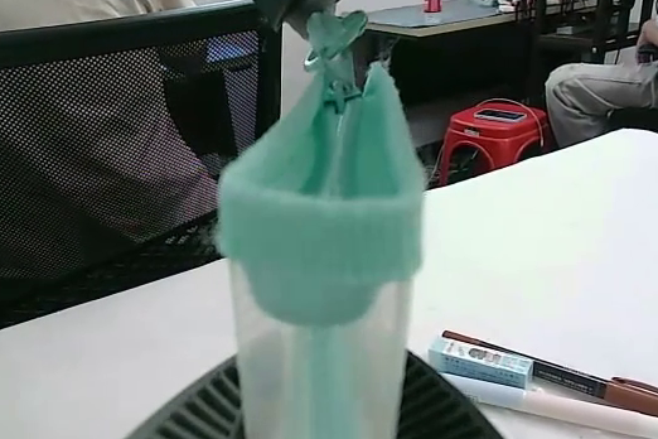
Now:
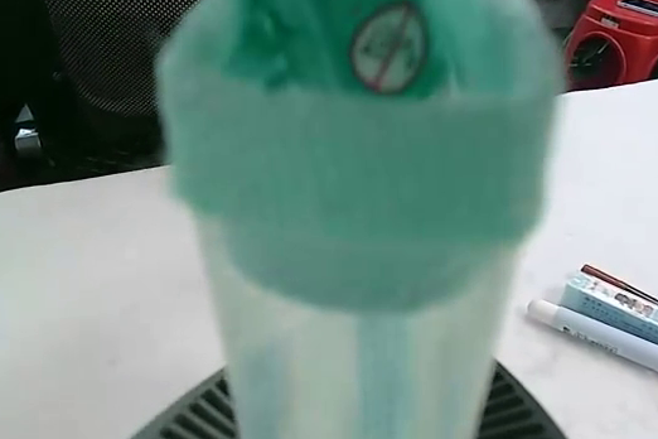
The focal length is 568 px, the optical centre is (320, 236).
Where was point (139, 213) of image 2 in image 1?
[34, 365]
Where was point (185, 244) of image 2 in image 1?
[82, 384]
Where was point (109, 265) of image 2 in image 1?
[4, 420]
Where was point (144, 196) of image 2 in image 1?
[39, 347]
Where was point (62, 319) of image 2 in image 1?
out of view
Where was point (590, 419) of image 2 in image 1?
out of view
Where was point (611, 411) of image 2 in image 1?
out of view
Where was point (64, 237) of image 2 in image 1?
out of view
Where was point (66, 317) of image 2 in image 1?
out of view
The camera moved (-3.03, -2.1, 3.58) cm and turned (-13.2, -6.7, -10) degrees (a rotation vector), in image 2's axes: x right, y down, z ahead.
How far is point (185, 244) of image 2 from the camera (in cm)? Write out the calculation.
Same point in image 1: (82, 384)
Lens distortion: small
Corrected for the turn = (82, 384) rotated by (13.2, 6.7, 10) degrees = (152, 212)
Shift in x = 152 - 185 = -33 px
Pixels from centre = 152 - 320 = -168 px
Depth = (focal length * move right - pixels from centre * move ahead) / shift = (568 * (-3.03) - (-168) * 3.58) / (-33) = (-1721.04 - (-601.44)) / (-33) = -1119.6 / (-33) = 33.9 cm
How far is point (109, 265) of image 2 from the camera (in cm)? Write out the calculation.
Same point in image 1: (4, 420)
Lens distortion: small
Corrected for the turn = (4, 420) rotated by (13.2, 6.7, 10) degrees = (81, 231)
Shift in y = 231 - 265 = -34 px
Pixels from centre = 231 - 236 = -5 px
Depth = (focal length * move down - pixels from centre * move ahead) / shift = (568 * (-2.1) - (-5) * 3.58) / (-34) = (-1192.8 - (-17.9)) / (-34) = -1174.9 / (-34) = 34.6 cm
